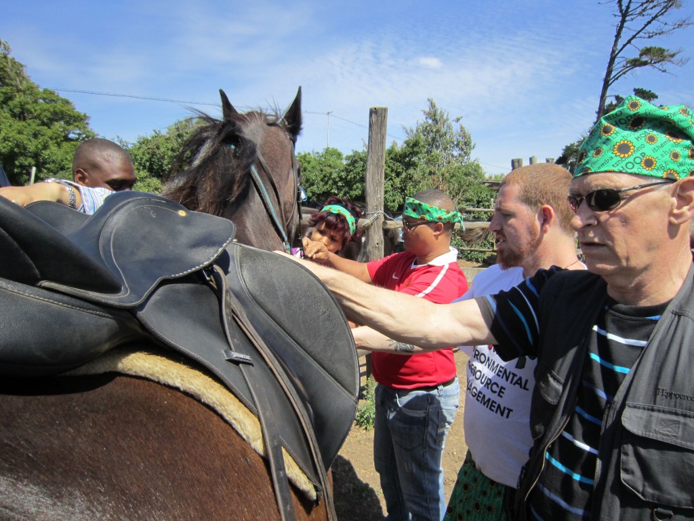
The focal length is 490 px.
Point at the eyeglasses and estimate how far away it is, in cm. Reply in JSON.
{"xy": [606, 197], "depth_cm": 71.5}
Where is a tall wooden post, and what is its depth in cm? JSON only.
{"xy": [375, 188], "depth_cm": 261.0}
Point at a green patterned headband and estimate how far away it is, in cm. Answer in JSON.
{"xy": [429, 211], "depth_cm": 136.1}
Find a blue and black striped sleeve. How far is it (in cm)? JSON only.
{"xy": [516, 315], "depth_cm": 83.5}
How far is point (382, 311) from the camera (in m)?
0.864
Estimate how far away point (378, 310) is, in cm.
86.5
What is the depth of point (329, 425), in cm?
75.9
